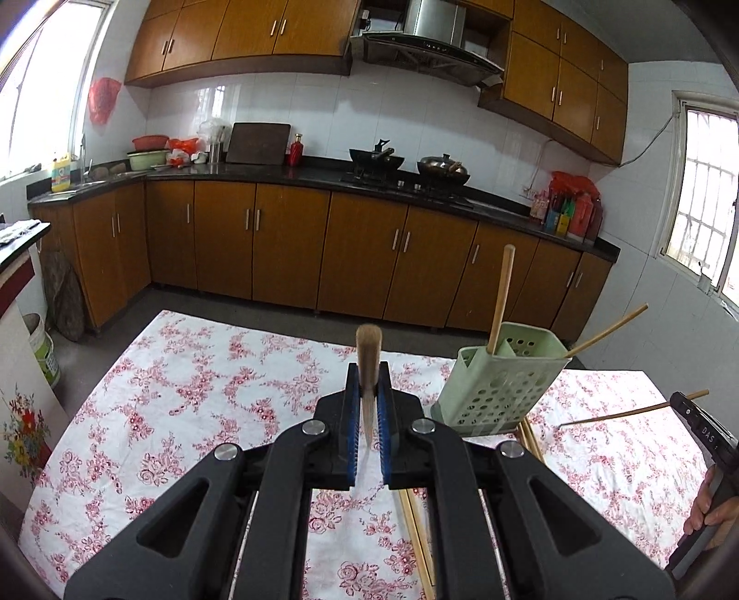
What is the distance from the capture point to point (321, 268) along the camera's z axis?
4.626 ft

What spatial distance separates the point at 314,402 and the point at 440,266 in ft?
3.965

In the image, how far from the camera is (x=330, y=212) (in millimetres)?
1274

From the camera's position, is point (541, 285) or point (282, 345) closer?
point (282, 345)

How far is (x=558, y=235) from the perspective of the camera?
4.724 ft

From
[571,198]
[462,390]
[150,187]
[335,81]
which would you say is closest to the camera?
[462,390]

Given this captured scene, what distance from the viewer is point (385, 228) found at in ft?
4.316

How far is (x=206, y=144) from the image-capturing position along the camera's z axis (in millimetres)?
1460

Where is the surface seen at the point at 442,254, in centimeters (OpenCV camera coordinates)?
(36.9, -22.9, 138.2)

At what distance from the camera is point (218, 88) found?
1343 millimetres

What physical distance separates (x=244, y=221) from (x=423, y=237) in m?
0.883

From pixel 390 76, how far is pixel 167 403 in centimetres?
192.4

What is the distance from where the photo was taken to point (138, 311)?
4.002 ft

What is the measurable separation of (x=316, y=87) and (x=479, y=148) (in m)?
1.129

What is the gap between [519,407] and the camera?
0.296 m

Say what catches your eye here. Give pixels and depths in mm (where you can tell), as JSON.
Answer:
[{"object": "worktop", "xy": [194, 406], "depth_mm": 267}, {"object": "wok", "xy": [377, 162], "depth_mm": 1308}, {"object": "wooden chopstick", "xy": [368, 356]}]

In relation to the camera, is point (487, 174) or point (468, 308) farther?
point (487, 174)

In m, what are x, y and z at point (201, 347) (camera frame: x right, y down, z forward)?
(-0.239, 0.068, 0.353)
